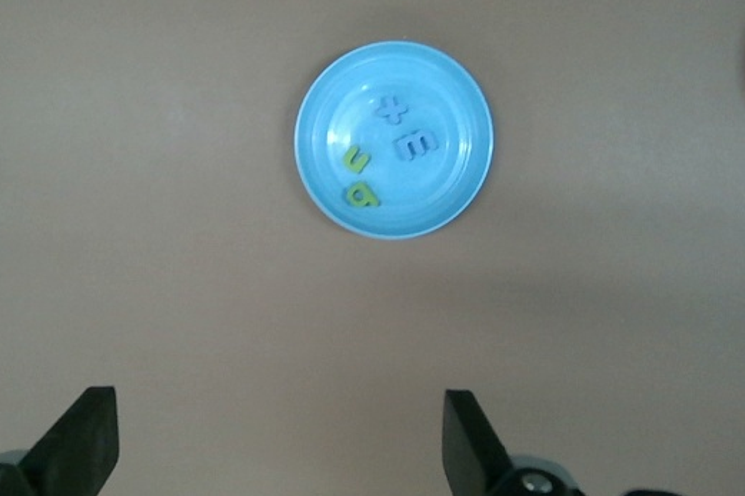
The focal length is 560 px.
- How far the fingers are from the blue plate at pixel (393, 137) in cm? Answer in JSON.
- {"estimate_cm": 44.6}
